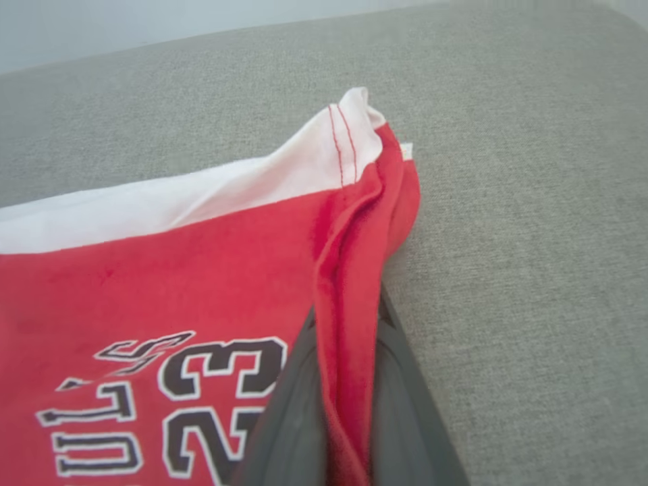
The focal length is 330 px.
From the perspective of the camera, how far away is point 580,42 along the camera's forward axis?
0.209 meters

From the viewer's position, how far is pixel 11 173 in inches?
8.30

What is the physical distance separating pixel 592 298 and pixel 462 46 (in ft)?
0.612

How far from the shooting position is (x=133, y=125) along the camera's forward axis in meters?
0.217

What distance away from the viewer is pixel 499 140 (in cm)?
16.1

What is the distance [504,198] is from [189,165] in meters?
0.156

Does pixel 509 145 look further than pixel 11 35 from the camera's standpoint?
No

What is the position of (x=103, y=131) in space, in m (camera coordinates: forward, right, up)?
(0.218, -0.131, 0.067)

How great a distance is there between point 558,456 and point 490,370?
0.032 metres

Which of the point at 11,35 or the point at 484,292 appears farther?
the point at 11,35

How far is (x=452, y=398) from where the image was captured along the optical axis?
0.336ft

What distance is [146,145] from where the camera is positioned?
20.1 cm

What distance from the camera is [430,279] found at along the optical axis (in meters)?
0.126

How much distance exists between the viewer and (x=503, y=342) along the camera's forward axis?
0.109 metres

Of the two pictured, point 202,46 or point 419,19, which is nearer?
point 419,19

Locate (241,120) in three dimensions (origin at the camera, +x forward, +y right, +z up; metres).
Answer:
(0.201, -0.045, 0.069)
